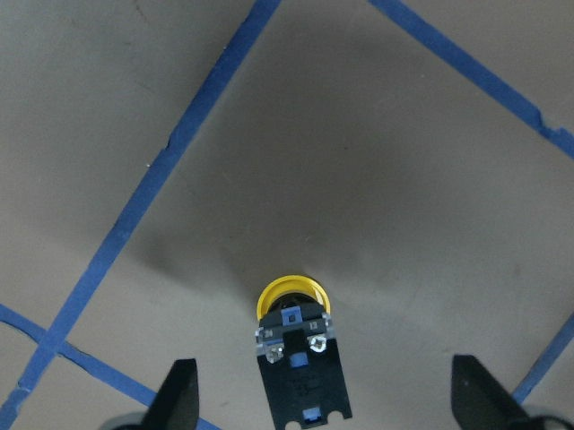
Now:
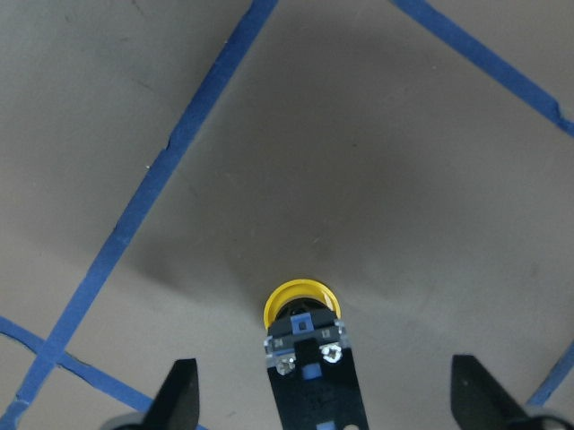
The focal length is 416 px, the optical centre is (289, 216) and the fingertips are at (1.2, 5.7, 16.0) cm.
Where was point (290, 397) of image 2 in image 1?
[278, 383]
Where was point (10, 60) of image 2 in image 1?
[18, 60]
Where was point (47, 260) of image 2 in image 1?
[51, 253]
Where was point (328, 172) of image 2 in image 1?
[321, 174]
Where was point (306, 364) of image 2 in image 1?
[293, 353]
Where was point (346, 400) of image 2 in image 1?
[331, 388]
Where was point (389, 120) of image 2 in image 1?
[380, 125]
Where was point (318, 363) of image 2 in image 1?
[305, 352]
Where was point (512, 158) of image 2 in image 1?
[496, 163]
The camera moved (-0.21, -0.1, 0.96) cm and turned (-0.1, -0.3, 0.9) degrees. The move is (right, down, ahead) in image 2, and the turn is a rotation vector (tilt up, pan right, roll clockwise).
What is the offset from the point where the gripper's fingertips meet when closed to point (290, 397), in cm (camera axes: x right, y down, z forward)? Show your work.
Match in image 1: (278, 383)
Lens distortion: small
Without the rotation = (278, 383) rotated by (0.1, 0.3, -0.9) degrees = (283, 382)
Disparity in y = 382 - 397 = -15 px
Pixels from centre = 382 - 216 = 166 px
Depth = (focal length * move down - pixels from centre * move ahead) / disparity = (416 * (-0.1) - 166 * 0.96) / (-15) = (-41.6 - 159.36) / (-15) = -200.96 / (-15) = 13.4 cm
Right of the camera = (x - centre x) * depth / focal length = (290 - 289) * 13.4 / 416 = 0.0 cm
Down from the camera = (y - centre y) * depth / focal length = (397 - 216) * 13.4 / 416 = 5.8 cm
Offset = (right, down, depth) - fingertips = (0.0, 5.8, 13.4) - (1.2, 5.7, 16.0) = (-1.2, 0.1, -2.6) cm
Between the fingers? maybe
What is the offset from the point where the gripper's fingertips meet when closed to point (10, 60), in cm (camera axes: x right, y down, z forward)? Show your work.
Match in image 1: (18, 60)
Lens distortion: small
Without the rotation = (18, 60) rotated by (0.1, 0.3, -0.9) degrees = (19, 64)
Disparity in x = 19 - 10 = 9 px, too small to triangulate
Depth by eye: about 18.9 cm
Right of the camera: about -12.8 cm
Down from the camera: about -7.2 cm
Offset = (right, down, depth) - fingertips = (-12.8, -7.2, 18.9) - (1.2, 5.7, 16.0) = (-14.0, -12.9, 2.9) cm
Between the fingers? no
